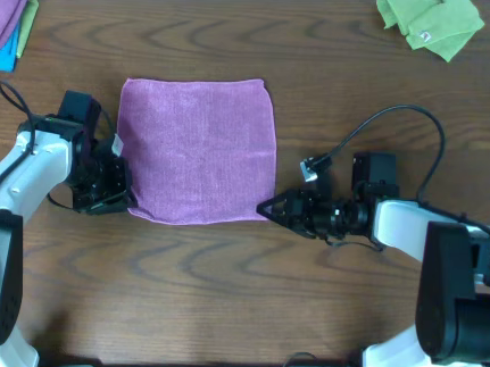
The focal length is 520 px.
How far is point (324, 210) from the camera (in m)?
0.811
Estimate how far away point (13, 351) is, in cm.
60.5
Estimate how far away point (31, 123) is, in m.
0.645
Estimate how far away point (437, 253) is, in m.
0.480
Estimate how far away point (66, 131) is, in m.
0.641
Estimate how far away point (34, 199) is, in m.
0.561
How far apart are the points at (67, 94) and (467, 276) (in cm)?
53.7
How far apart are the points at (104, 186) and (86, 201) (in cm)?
4.7
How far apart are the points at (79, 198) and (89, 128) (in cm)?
12.7
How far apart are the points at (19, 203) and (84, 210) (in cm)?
30.1
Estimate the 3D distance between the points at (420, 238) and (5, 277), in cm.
43.2
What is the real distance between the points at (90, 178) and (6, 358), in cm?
27.2
